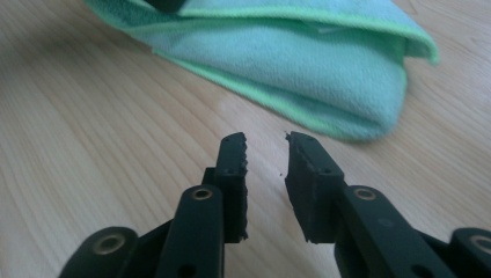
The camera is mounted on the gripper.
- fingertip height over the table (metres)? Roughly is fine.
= 0.03
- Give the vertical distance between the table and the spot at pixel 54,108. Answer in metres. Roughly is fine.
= 0.00
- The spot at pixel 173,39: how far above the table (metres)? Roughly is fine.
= 0.02
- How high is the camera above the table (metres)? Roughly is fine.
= 0.13
